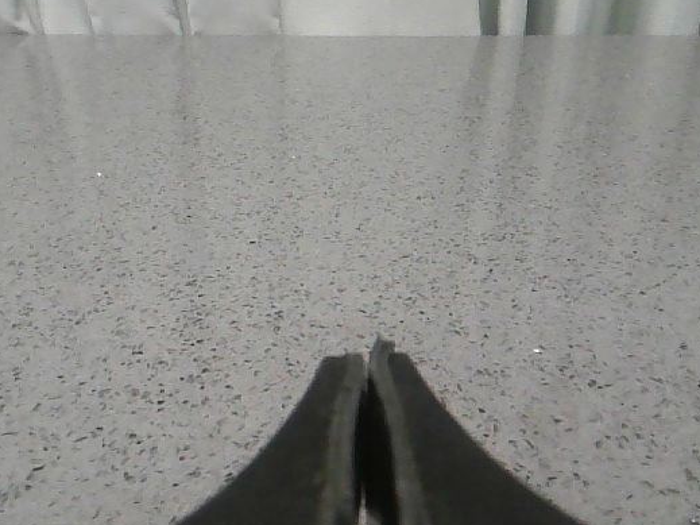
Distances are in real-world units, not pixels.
The segment joining pixel (55, 355) and pixel (143, 495) has a length of 74 millimetres.
Comparing pixel (665, 419) with pixel (55, 355), the nearer to the camera is pixel (665, 419).
The image puts pixel (143, 495) at a depth of 177 millimetres.
In this photo, of pixel (695, 0) and pixel (639, 510), the one closer to the camera is pixel (639, 510).
Relative to the camera, pixel (147, 269) sits at a depth of 274 millimetres.
Seen from the camera, pixel (224, 34) lies at a depth of 645 millimetres.
